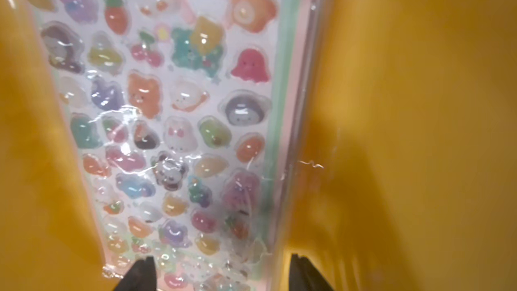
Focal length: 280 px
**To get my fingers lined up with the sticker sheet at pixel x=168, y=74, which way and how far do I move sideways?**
Left: 1.9 cm

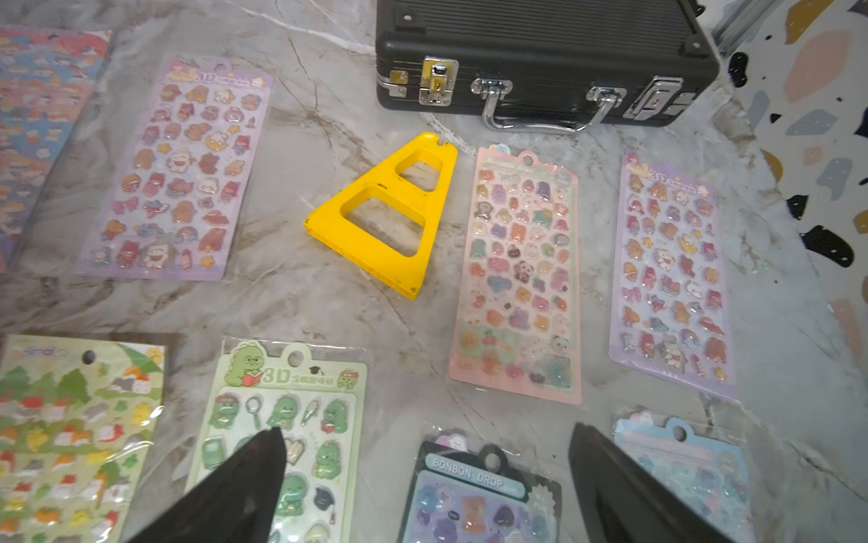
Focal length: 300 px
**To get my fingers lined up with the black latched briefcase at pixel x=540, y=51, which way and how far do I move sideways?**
Right: 8.7 cm

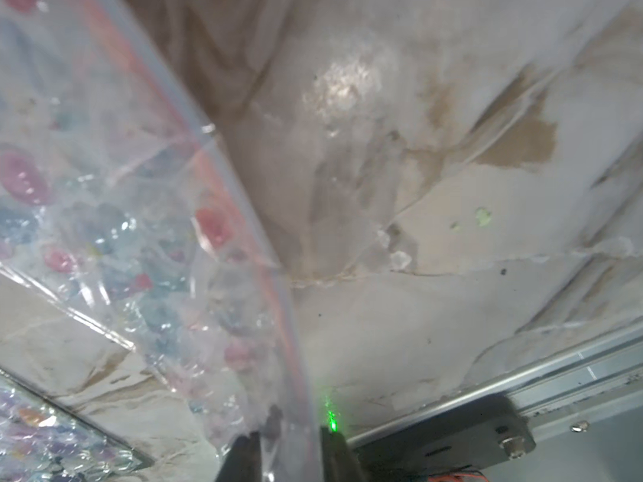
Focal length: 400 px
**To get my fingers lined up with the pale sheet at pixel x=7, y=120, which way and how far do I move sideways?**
Left: 6.0 cm

